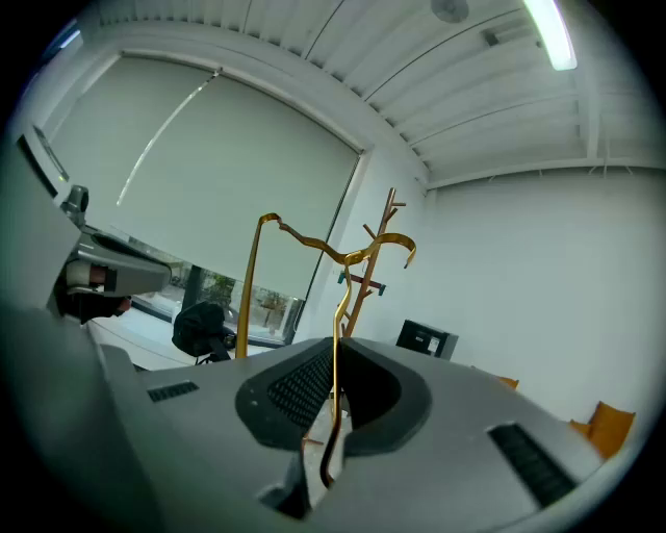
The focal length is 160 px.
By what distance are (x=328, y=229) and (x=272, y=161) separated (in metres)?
0.775

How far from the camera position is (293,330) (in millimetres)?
1368

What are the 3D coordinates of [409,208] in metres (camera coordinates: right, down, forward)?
(0.861, -0.640, 1.711)

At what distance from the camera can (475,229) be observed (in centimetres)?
129.0

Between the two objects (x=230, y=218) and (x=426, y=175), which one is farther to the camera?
(x=426, y=175)

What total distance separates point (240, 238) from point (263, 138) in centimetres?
88.5

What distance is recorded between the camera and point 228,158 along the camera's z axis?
95.2 centimetres

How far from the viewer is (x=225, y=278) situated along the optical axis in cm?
118.8

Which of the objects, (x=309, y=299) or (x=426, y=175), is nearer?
(x=309, y=299)

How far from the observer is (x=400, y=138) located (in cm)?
146.8

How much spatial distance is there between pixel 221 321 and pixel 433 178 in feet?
8.886

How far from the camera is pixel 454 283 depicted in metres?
1.335

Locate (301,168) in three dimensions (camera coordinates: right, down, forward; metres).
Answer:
(-0.317, -0.847, 1.264)

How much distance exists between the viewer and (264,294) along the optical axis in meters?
1.413

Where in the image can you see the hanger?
(311, 245)

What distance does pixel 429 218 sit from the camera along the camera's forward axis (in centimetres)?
179.3

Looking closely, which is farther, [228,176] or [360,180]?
[360,180]

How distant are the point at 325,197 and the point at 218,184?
0.909m
